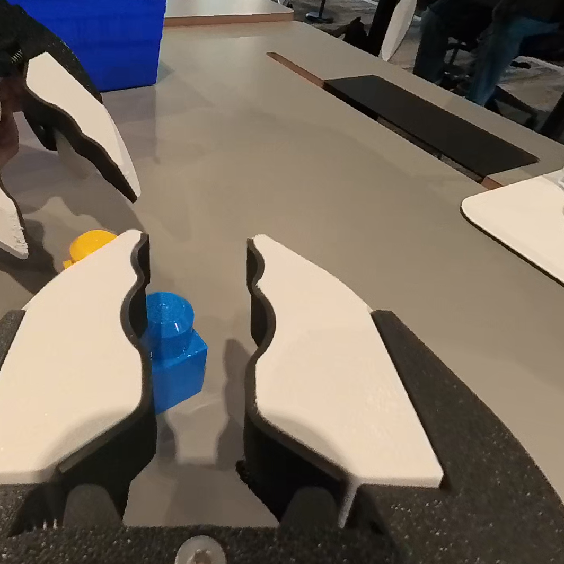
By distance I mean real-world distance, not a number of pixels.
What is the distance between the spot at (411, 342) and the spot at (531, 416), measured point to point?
around 204 mm
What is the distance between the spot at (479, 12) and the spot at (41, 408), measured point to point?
around 2454 mm
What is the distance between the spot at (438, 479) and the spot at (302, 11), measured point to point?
around 4630 mm
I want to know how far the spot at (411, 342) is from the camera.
around 92 mm
